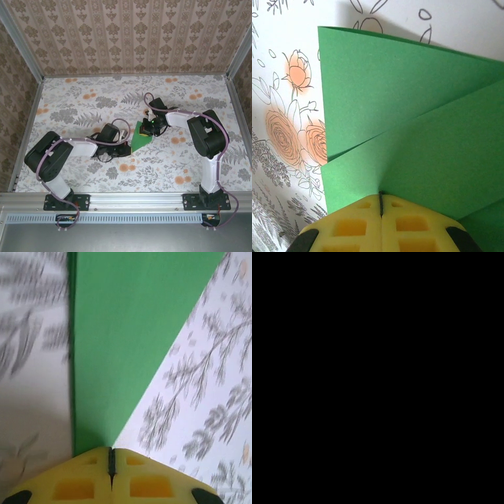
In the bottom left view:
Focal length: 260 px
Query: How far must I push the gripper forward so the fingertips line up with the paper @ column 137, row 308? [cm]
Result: About 2.5 cm.
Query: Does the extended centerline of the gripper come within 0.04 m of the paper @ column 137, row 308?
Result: No
